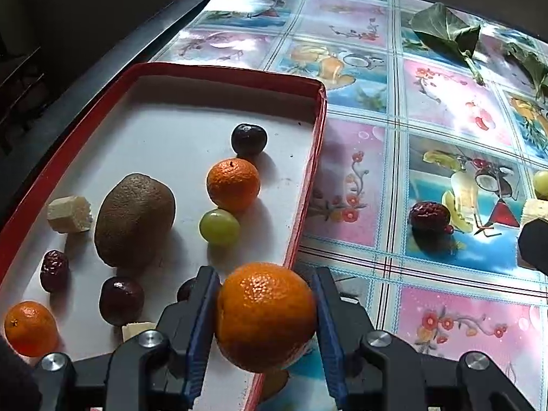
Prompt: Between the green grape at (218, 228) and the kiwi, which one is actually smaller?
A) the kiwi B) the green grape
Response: B)

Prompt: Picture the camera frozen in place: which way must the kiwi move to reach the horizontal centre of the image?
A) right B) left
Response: A)

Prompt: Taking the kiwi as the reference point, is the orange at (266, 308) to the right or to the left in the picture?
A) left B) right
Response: B)

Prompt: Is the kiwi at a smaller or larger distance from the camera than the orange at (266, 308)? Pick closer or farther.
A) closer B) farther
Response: B)

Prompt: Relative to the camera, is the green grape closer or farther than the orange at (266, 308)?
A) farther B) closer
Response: A)

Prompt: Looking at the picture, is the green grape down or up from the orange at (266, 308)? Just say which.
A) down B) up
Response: B)

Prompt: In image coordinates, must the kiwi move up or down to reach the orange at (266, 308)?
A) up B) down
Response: B)

